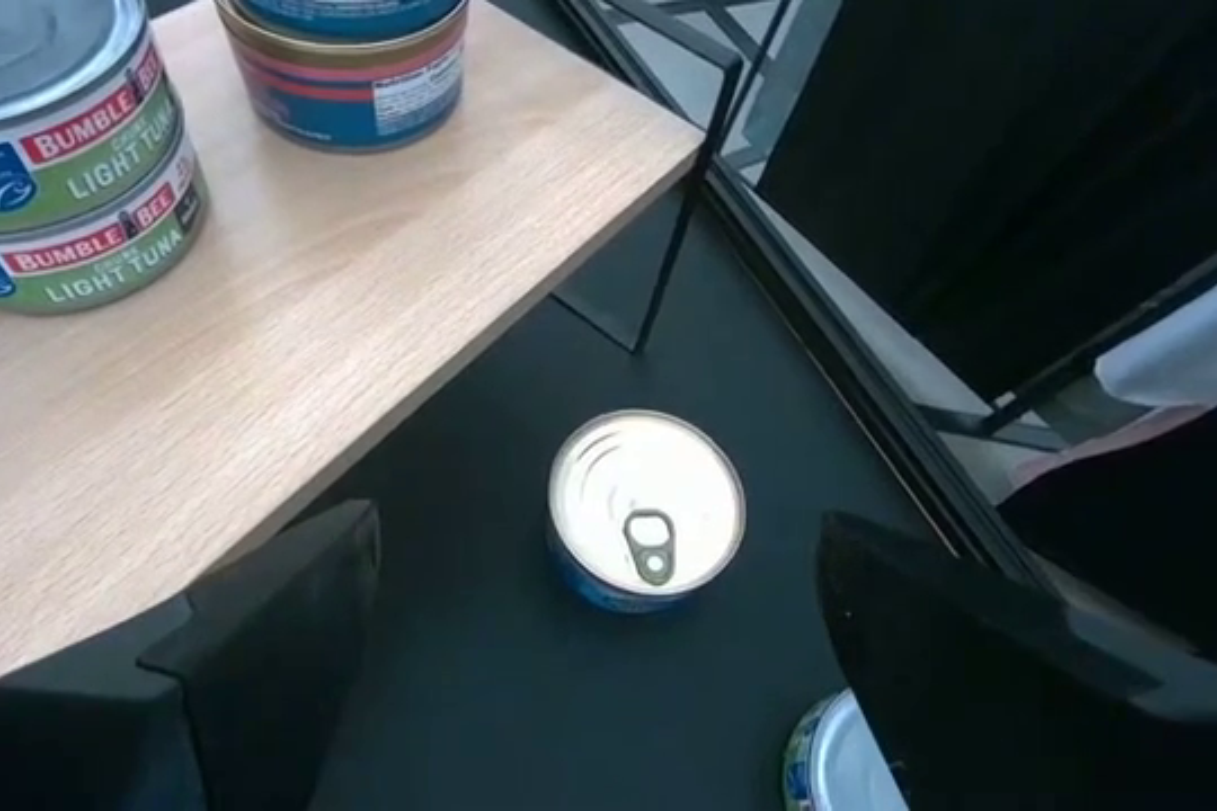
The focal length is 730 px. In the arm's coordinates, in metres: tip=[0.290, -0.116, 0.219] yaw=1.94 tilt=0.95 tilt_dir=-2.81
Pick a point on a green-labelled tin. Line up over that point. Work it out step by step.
Green-labelled tin: at (64, 269)
Where the gripper would land: (529, 759)
Offset right in the image ≈ -0.136 m
Offset up in the image ≈ 0.093 m
Image right, in the arm's axes = (cos(yaw), sin(yaw)) = (cos(1.94), sin(1.94)) = (-0.361, 0.933)
Image up, in the arm's axes = (-sin(yaw), cos(yaw)) = (-0.933, -0.361)
Move = offset right × image right + offset up × image up = -0.136 × (-0.361, 0.933) + 0.093 × (-0.933, -0.361) = (-0.038, -0.160) m
Goal = tip + move = (0.290, -0.116) + (-0.038, -0.160) = (0.252, -0.276) m
Distance to move = √((-0.038)² + (-0.160)²) = 0.164 m
Lined up before the move (within 0.02 m)? 0.164 ≥ 0.02, so no
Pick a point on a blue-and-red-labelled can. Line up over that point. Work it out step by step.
Blue-and-red-labelled can: at (354, 97)
Where the gripper would land: (529, 759)
Offset right in the image ≈ -0.067 m
Offset up in the image ≈ 0.166 m
Image right, in the arm's axes = (cos(yaw), sin(yaw)) = (cos(1.94), sin(1.94)) = (-0.361, 0.933)
Image up, in the arm's axes = (-sin(yaw), cos(yaw)) = (-0.933, -0.361)
Move = offset right × image right + offset up × image up = -0.067 × (-0.361, 0.933) + 0.166 × (-0.933, -0.361) = (-0.131, -0.122) m
Goal = tip + move = (0.290, -0.116) + (-0.131, -0.122) = (0.159, -0.238) m
Distance to move = √((-0.131)² + (-0.122)²) = 0.179 m
Lined up before the move (within 0.02 m)? 0.179 ≥ 0.02, so no
